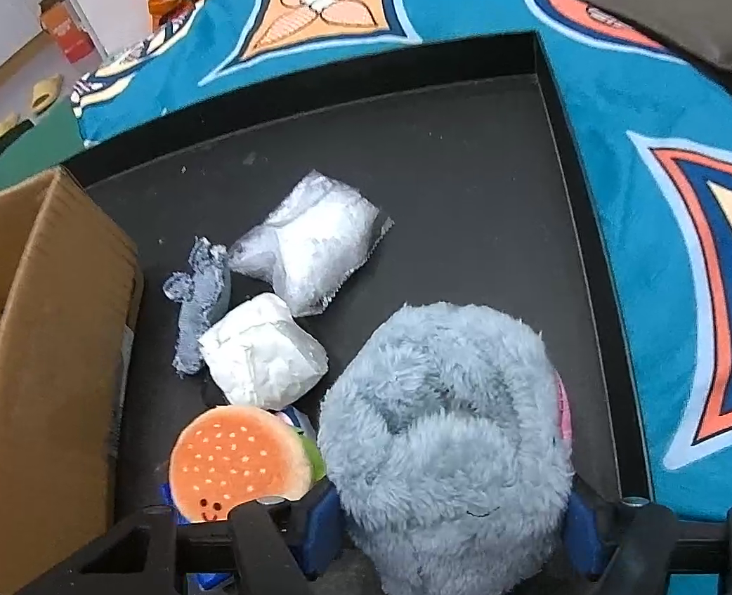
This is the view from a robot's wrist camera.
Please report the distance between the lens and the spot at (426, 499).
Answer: approximately 114 mm
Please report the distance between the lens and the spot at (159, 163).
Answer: approximately 363 mm
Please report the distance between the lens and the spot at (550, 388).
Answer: approximately 125 mm
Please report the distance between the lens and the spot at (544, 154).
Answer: approximately 263 mm
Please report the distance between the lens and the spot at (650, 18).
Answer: approximately 351 mm
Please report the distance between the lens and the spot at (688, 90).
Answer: approximately 259 mm
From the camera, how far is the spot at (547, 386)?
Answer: approximately 126 mm
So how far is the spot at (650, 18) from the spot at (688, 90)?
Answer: approximately 149 mm
